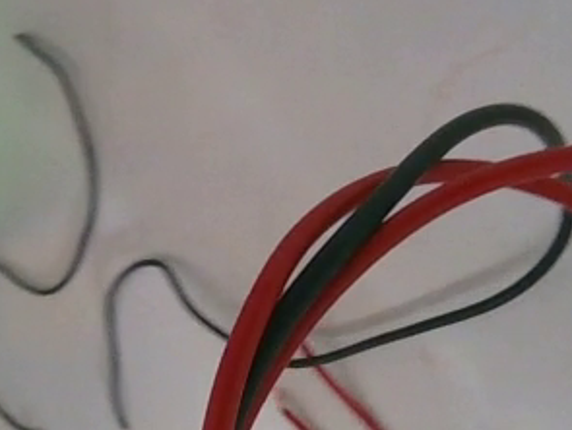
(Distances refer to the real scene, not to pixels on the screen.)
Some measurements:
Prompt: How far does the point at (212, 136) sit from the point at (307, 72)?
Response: 5.2cm

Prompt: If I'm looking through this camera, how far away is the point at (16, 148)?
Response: 40.1cm

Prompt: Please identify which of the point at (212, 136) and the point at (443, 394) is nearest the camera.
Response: the point at (443, 394)

